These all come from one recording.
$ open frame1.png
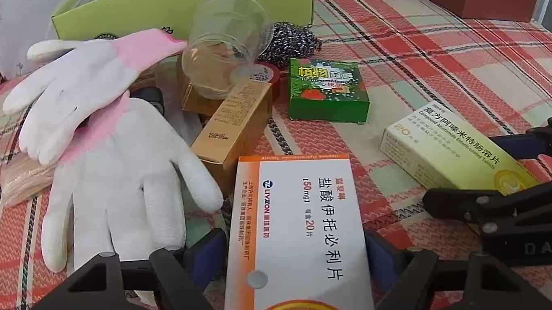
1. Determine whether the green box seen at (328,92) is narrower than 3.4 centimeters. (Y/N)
N
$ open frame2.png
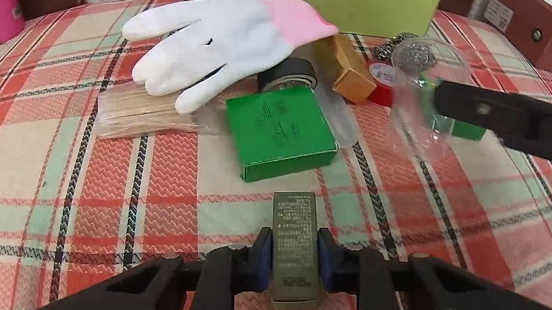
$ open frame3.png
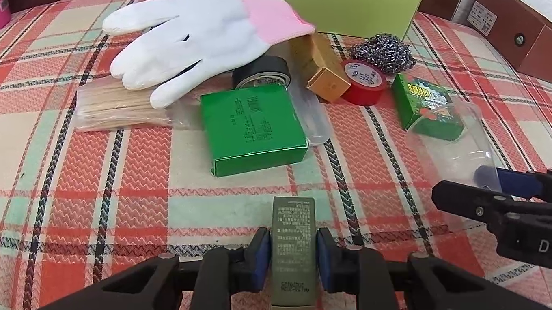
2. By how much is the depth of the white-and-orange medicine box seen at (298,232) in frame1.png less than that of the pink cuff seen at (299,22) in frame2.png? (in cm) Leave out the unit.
10
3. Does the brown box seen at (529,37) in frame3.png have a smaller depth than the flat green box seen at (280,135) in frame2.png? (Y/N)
N
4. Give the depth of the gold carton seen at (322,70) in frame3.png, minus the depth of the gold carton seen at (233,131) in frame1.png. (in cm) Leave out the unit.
5
